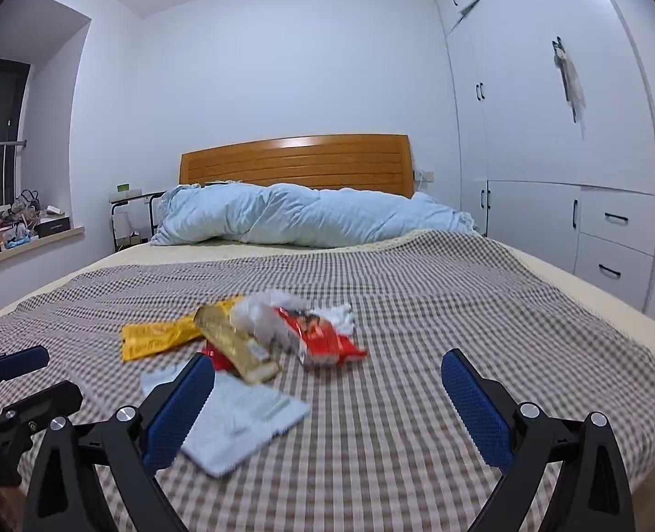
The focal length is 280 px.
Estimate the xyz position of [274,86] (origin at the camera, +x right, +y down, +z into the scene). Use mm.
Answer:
(-416, -1407, 1865)

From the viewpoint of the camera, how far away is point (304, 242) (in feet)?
3.249

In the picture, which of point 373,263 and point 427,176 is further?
point 427,176

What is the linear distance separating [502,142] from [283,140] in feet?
4.934

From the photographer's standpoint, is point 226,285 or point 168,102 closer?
point 226,285

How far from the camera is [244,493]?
14.7 cm

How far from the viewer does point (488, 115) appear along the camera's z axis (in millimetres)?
1443

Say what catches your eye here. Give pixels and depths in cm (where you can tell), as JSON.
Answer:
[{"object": "cream sheet", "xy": [583, 299]}, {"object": "brown-and-white checked cover", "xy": [445, 336], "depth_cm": 36.2}, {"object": "wooden headboard", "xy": [294, 159], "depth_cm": 195.3}]

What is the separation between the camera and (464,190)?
78.44 inches

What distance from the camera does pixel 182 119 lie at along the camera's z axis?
189.7 centimetres

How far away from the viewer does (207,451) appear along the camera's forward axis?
171 mm

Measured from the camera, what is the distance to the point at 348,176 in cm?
197.4

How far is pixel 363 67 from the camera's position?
182.7cm

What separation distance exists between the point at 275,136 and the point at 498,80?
1.619 metres

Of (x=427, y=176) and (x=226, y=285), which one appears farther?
(x=427, y=176)

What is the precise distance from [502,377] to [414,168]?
202.5 cm

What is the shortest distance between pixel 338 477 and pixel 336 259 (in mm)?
652

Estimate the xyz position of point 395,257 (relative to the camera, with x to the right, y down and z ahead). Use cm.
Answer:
(18.9, -2.4, 78.0)
